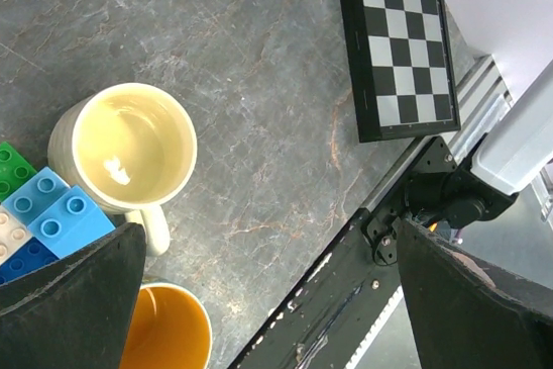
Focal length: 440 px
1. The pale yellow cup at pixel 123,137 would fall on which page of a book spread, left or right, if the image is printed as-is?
Left
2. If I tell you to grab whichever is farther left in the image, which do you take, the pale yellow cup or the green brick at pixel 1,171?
The green brick
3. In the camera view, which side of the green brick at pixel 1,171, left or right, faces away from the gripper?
Left
